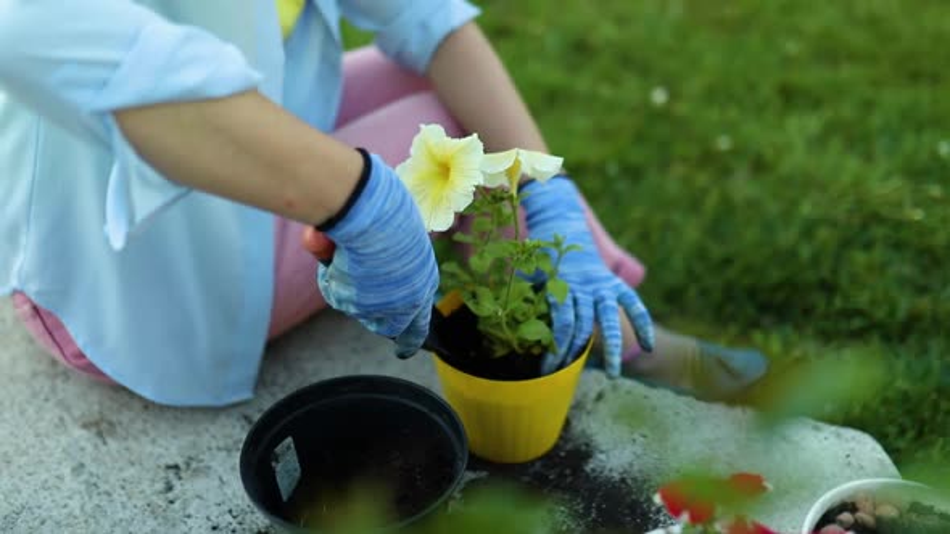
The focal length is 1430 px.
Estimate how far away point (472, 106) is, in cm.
132.5
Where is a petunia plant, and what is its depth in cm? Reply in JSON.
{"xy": [488, 237], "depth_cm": 115.4}
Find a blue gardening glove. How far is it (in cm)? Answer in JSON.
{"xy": [382, 259], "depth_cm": 102.4}
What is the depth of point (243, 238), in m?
1.22
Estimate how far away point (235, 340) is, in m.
1.26
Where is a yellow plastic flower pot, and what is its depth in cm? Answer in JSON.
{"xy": [511, 410], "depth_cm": 116.7}
